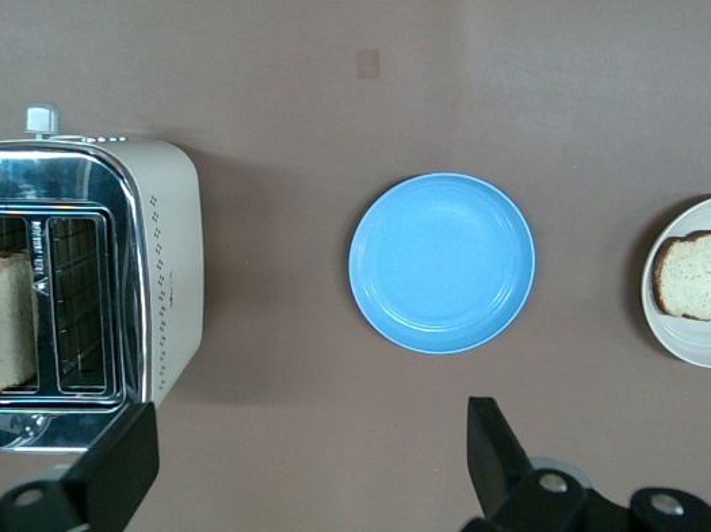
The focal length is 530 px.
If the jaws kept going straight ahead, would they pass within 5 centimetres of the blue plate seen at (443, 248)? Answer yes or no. No.
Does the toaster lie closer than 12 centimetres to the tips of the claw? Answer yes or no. No.
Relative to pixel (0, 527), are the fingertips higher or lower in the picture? Higher.
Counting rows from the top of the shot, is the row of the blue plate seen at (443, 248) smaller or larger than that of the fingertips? Smaller.
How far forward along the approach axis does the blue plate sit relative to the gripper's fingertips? Roughly 40.8 centimetres.
